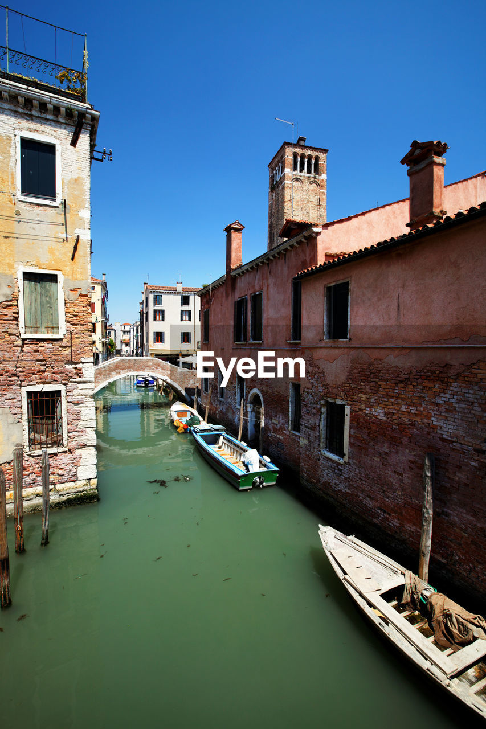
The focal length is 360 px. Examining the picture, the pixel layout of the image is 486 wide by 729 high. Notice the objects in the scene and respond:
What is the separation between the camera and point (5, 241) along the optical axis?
7.84 meters

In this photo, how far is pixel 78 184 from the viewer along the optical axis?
847 cm

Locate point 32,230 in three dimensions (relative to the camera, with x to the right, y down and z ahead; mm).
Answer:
(-4725, -2994, 8070)

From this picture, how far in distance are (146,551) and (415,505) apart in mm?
5158

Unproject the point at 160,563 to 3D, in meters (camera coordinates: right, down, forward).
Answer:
(-1.56, 3.78, 6.84)

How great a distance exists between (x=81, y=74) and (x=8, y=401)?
781 centimetres

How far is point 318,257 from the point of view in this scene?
357 inches

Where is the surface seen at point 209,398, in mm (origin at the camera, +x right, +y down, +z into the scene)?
(-1668, 1740, 18172)

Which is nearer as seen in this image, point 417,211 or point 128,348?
point 417,211

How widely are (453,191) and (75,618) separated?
1232cm

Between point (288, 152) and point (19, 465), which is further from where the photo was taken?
point (288, 152)

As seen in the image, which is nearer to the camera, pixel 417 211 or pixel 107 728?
pixel 107 728

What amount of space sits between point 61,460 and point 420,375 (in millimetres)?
8059

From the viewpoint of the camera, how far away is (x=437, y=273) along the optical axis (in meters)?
5.65

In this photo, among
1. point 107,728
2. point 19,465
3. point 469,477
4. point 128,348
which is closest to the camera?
point 107,728

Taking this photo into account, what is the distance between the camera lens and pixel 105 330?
42.0 m

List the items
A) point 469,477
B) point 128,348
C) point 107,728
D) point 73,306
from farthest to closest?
point 128,348, point 73,306, point 469,477, point 107,728

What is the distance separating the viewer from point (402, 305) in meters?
6.29

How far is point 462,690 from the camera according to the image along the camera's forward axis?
12.2 feet

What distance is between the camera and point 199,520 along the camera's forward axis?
28.1 feet

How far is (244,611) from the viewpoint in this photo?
18.4 ft

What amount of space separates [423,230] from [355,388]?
318 centimetres

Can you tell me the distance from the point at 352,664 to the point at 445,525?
2.31 m
